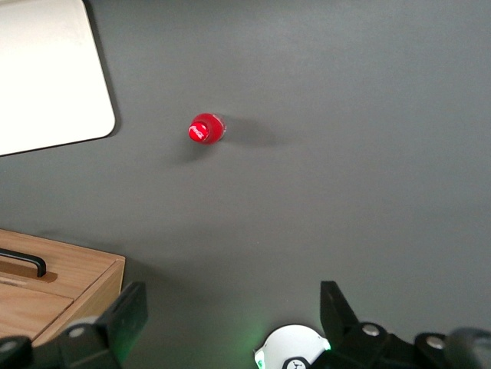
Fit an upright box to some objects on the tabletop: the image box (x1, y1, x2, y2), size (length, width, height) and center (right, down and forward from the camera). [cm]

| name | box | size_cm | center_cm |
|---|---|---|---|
| red bottle | [188, 113, 226, 145] | [4.6, 4.4, 19.0] | [-5.8, -9.6, 50.3] |

